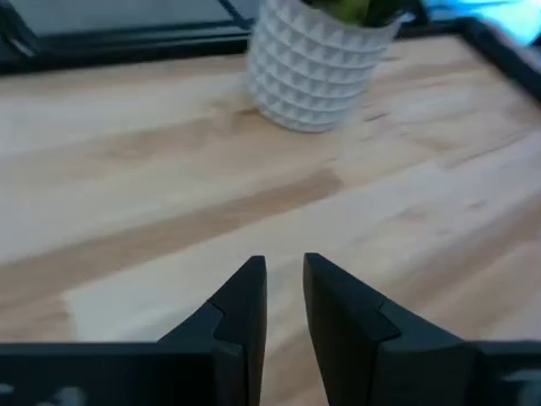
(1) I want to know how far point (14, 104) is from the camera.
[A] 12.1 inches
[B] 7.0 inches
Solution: A
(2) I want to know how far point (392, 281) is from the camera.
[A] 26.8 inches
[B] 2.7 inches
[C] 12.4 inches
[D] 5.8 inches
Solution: C
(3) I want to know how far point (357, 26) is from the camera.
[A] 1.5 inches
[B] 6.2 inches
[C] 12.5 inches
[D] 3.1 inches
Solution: C
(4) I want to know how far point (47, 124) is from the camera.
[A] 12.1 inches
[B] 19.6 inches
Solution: A
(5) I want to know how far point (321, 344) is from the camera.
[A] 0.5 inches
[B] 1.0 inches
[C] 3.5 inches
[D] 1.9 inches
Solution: C
